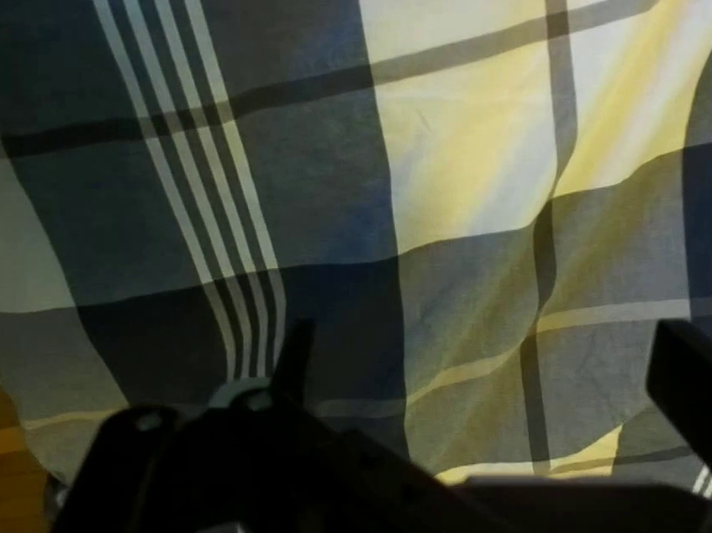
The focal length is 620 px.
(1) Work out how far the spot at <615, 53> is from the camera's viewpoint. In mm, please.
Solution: about 252mm
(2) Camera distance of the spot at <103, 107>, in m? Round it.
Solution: about 0.25m
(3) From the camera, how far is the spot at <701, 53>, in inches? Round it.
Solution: about 10in
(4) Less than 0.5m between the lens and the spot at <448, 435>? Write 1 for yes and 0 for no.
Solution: 1
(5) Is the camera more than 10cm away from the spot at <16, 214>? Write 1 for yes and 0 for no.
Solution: 1
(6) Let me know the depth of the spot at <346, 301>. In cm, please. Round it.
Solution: about 29cm
